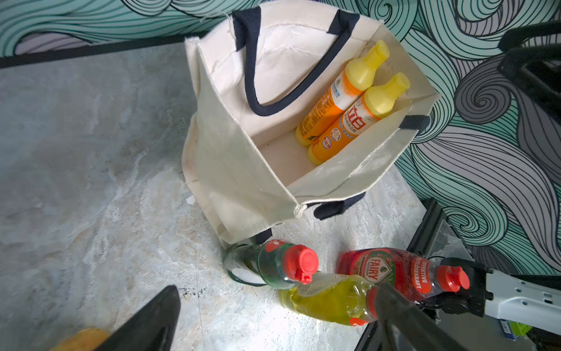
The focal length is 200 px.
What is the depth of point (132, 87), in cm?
37.1
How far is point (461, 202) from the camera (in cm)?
60.7
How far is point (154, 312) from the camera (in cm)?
7.5
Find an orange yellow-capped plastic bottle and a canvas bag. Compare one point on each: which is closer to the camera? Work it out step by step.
Orange yellow-capped plastic bottle: at (355, 79), depth: about 33.3 cm
Canvas bag: at (254, 180), depth: about 15.7 cm
Compare the depths: 15.7 < 33.3
Answer: canvas bag
